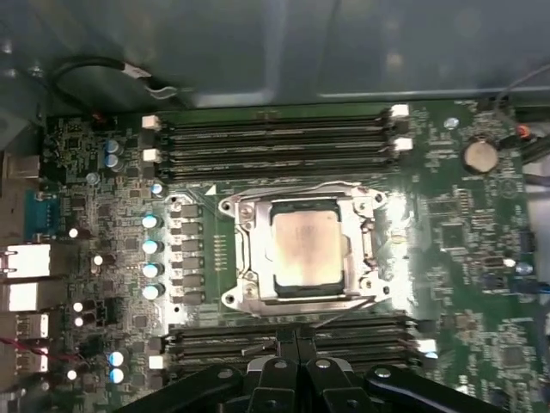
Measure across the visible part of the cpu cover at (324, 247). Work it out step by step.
Real span ≈ 8.1 cm
Endpoints: (236, 252), (372, 245)
Apparent span = √((372 − 236)² + (252 − 245)²) = 136 px
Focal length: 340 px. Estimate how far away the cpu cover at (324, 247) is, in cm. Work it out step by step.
Distance from the camera = focal length × real span / apparent span = 340 × 8.1 / 136 = 20.2 cm
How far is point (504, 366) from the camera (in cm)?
20.3
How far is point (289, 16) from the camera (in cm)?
13.9
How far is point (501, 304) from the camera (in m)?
0.21
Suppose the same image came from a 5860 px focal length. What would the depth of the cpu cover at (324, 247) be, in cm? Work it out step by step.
Distance from the camera = focal length × real span / apparent span = 5860 × 8.1 / 136 = 349.0 cm
